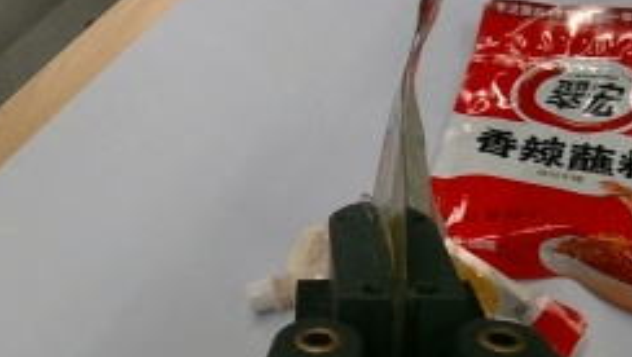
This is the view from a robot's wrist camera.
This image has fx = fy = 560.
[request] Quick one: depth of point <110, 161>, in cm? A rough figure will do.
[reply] Roughly 42 cm
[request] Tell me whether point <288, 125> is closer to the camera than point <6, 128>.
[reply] Yes
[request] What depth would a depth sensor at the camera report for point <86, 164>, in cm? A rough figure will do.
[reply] Roughly 43 cm
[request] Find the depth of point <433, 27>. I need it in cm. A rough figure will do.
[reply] Roughly 45 cm
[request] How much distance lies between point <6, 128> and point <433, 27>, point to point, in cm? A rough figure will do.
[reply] Roughly 37 cm
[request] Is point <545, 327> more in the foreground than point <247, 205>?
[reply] Yes
